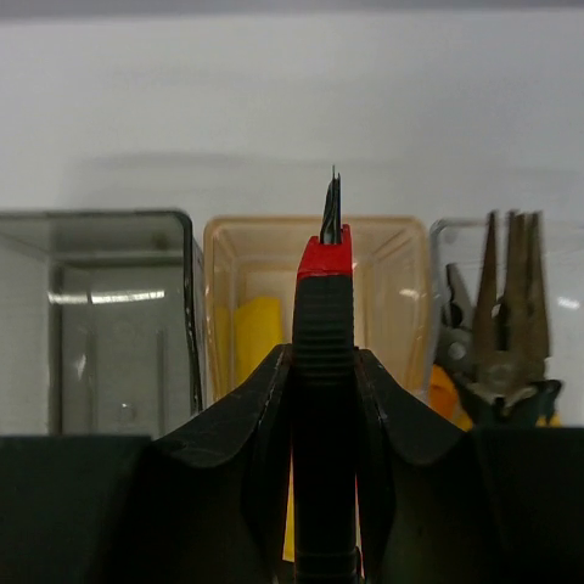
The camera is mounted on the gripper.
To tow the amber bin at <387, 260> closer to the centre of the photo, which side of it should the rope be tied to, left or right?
Left
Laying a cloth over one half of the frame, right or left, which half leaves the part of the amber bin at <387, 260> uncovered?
Left
